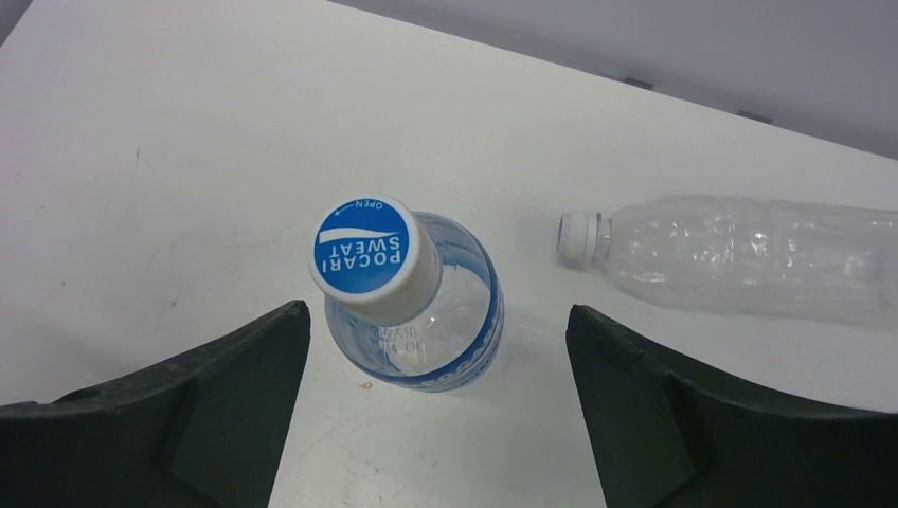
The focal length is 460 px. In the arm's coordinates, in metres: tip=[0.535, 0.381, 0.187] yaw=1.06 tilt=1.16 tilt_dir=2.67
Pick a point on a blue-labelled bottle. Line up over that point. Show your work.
Blue-labelled bottle: pixel (400, 265)
Where the gripper would land: (436, 309)
Offset right in the image ≈ -0.003 m
Offset up in the image ≈ 0.003 m
Image right, in the arm's axes = (cos(yaw), sin(yaw)) = (cos(1.06), sin(1.06)) = (0.489, 0.872)
Image up, in the arm's axes = (-sin(yaw), cos(yaw)) = (-0.872, 0.489)
Move = offset right * image right + offset up * image up = -0.003 * (0.489, 0.872) + 0.003 * (-0.872, 0.489) = (-0.004, -0.001) m
Target = tip + move = (0.535, 0.381) + (-0.004, -0.001) = (0.531, 0.380) m
Length of the move = sqrt((-0.004)^2 + (-0.001)^2) = 0.004 m
Lined up before the move (within 0.02 m)? 0.004 < 0.02, so yes
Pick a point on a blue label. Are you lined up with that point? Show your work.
Blue label: pixel (363, 232)
Where the gripper would land: (436, 309)
Offset right in the image ≈ -0.013 m
Offset up in the image ≈ 0.012 m
Image right, in the arm's axes = (cos(yaw), sin(yaw)) = (cos(1.06), sin(1.06)) = (0.489, 0.872)
Image up, in the arm's axes = (-sin(yaw), cos(yaw)) = (-0.872, 0.489)
Move = offset right * image right + offset up * image up = -0.013 * (0.489, 0.872) + 0.012 * (-0.872, 0.489) = (-0.017, -0.005) m
Target = tip + move = (0.535, 0.381) + (-0.017, -0.005) = (0.518, 0.376) m
Length of the move = sqrt((-0.017)^2 + (-0.005)^2) = 0.018 m
Lined up (within 0.02 m)? 0.018 < 0.02, so yes
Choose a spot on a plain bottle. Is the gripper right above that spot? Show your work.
Plain bottle: pixel (700, 253)
Where the gripper would land: (436, 309)
Offset right in the image ≈ 0.161 m
Offset up in the image ≈ 0.063 m
Image right, in the arm's axes = (cos(yaw), sin(yaw)) = (cos(1.06), sin(1.06)) = (0.489, 0.872)
Image up, in the arm's axes = (-sin(yaw), cos(yaw)) = (-0.872, 0.489)
Move = offset right * image right + offset up * image up = 0.161 * (0.489, 0.872) + 0.063 * (-0.872, 0.489) = (0.024, 0.171) m
Target = tip + move = (0.535, 0.381) + (0.024, 0.171) = (0.559, 0.552) m
Length of the move = sqrt(0.024^2 + 0.171^2) = 0.173 m
Lined up (within 0.02 m)? 0.173 >= 0.02, so no
